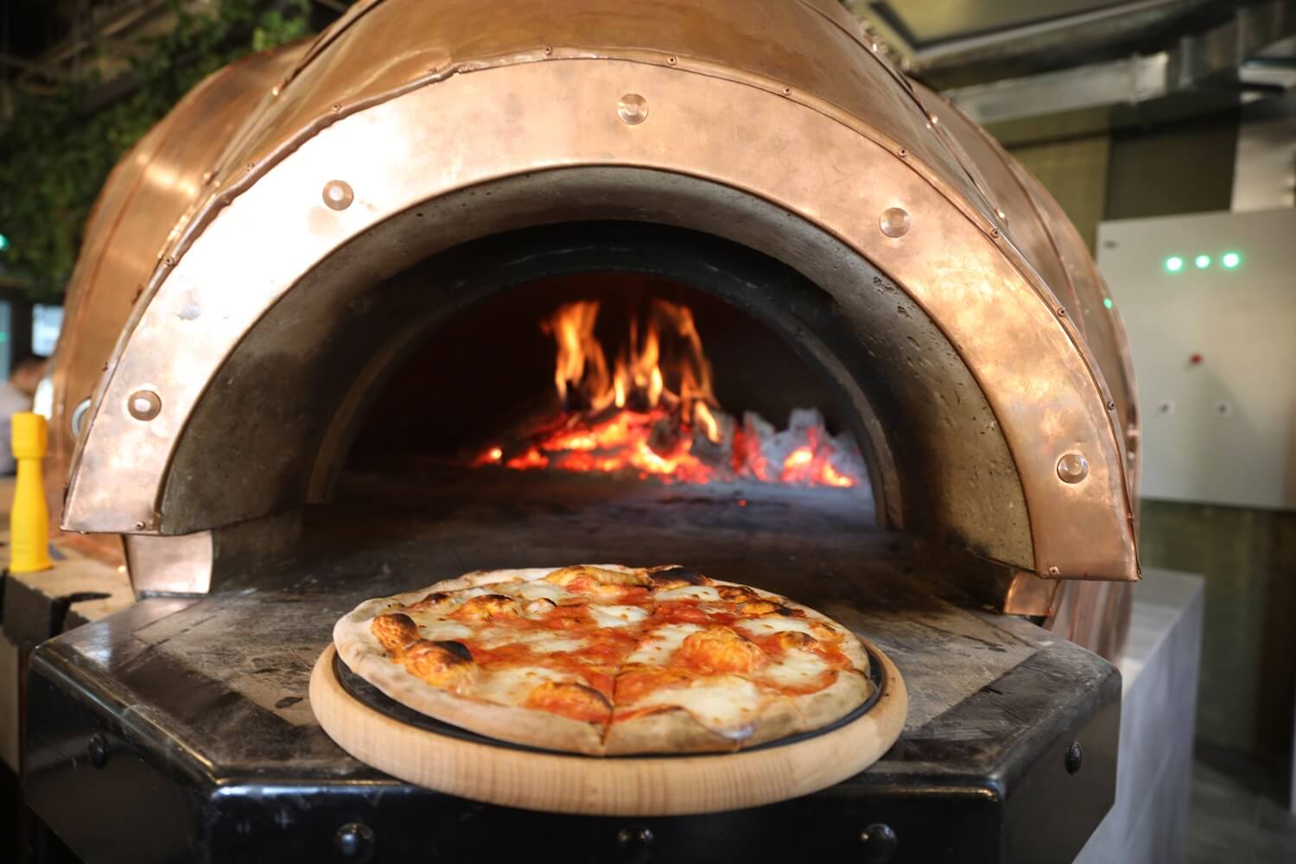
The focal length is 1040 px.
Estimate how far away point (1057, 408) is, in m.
0.742
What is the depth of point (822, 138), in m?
0.717
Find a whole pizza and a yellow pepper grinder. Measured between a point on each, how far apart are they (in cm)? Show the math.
Whole pizza: pixel (609, 658), depth ≈ 64.1 cm
Yellow pepper grinder: pixel (28, 498), depth ≈ 110.1 cm
Difference in the image plane ≈ 63.8 cm
Depth difference = 110.1 - 64.1 = 46.0 cm
Distance = √(difference in the image plane² + depth difference²) = √(63.8² + 46.0²) = 78.7 cm
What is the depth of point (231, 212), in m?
0.728
